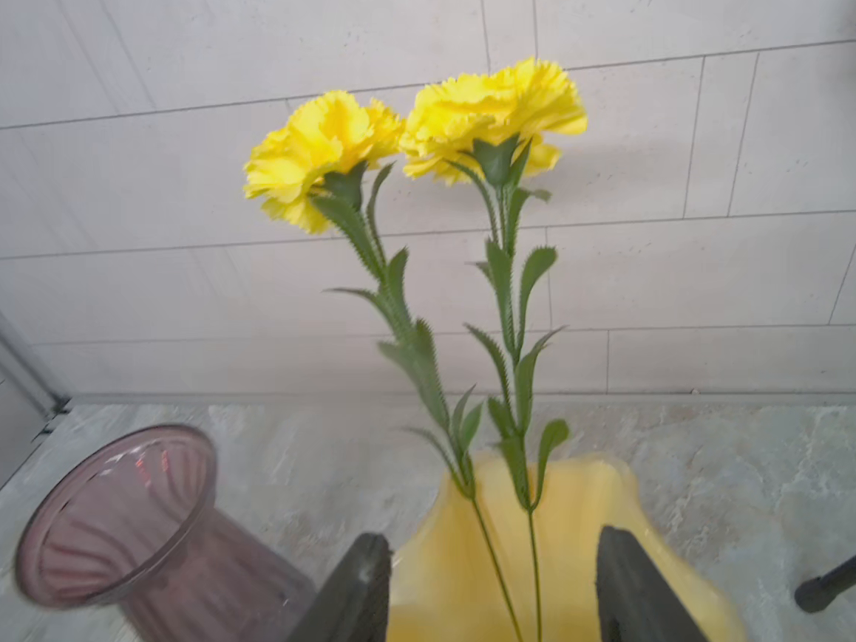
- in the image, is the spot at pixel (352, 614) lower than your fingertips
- Yes.
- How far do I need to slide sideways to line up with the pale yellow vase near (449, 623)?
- 2.2 centimeters to the left.
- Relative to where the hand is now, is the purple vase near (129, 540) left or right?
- Left.
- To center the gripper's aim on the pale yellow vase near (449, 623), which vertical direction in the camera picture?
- Down.
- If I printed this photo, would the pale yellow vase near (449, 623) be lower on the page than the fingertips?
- Yes.
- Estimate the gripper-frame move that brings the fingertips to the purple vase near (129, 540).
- 21.8 centimeters to the left, 18.2 centimeters down and 12.9 centimeters forward.
